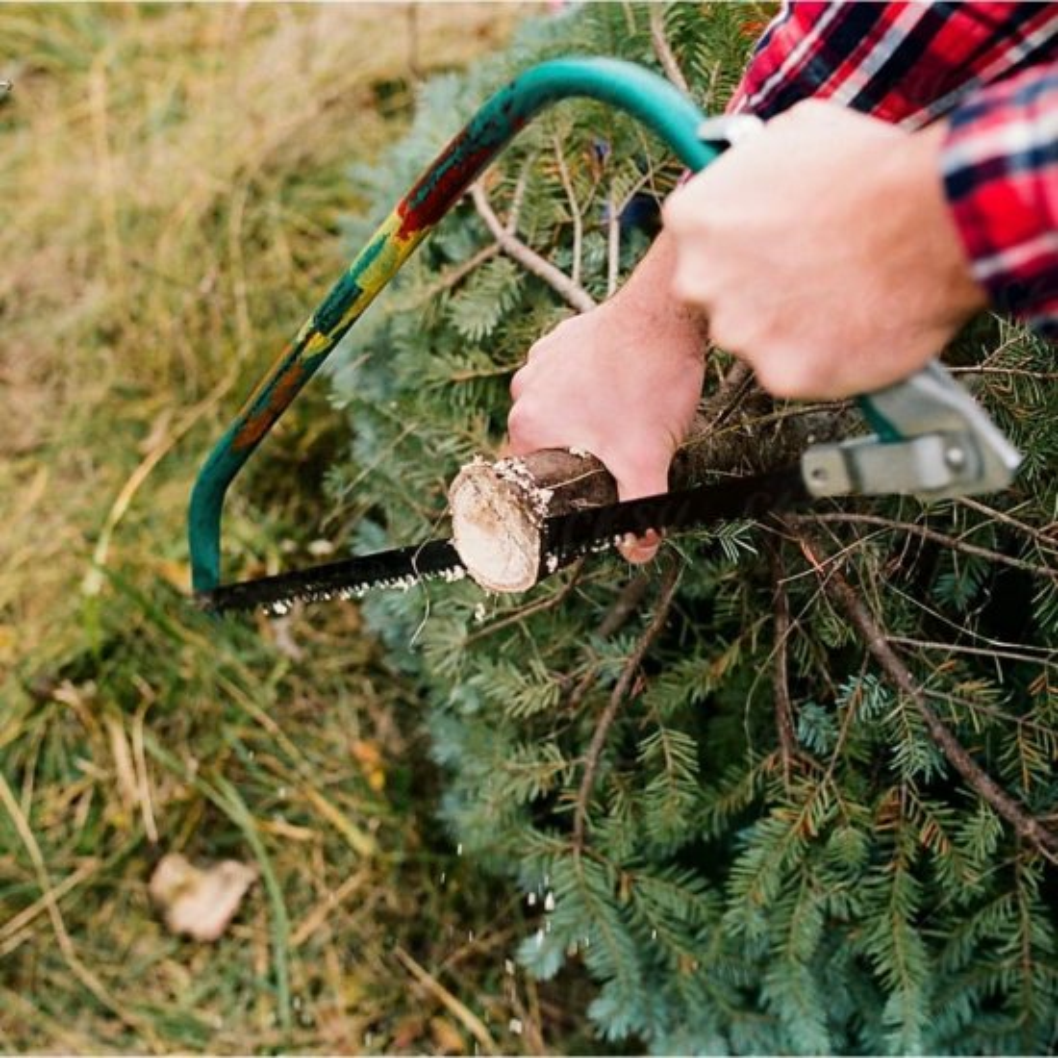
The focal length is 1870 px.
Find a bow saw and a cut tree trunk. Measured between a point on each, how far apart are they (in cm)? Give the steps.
Bow saw: at (564, 514), depth ≈ 119.5 cm
Cut tree trunk: at (583, 483), depth ≈ 120.2 cm
Gap in the image plane ≈ 2.3 cm
Depth gap = 120.2 − 119.5 = 0.7 cm
Straight-line distance = √(gap in the image plane² + depth gap²) = √(2.3² + 0.7²) = 2.4 cm
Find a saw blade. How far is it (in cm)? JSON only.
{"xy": [556, 541], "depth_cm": 120.2}
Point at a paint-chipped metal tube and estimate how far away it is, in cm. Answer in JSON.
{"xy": [404, 243], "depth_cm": 122.9}
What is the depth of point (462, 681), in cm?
158.6
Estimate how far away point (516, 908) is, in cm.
176.7
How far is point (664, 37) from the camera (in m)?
1.471
